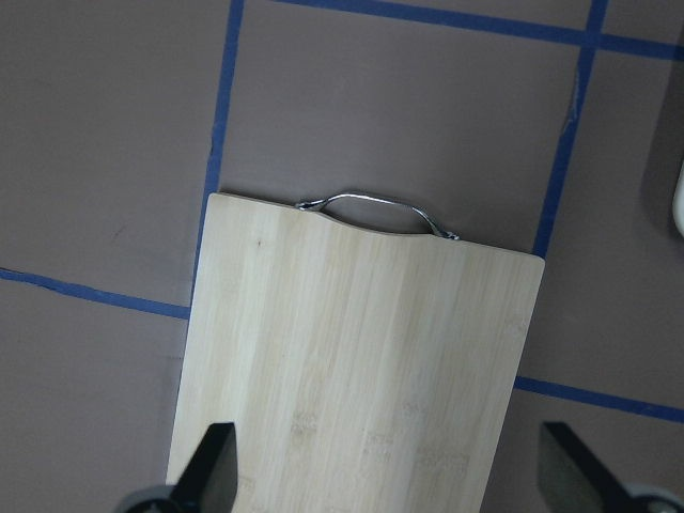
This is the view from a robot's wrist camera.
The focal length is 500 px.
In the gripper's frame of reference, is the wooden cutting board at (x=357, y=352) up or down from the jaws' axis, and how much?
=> 3 centimeters down
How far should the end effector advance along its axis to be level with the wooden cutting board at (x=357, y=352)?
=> 20 centimeters
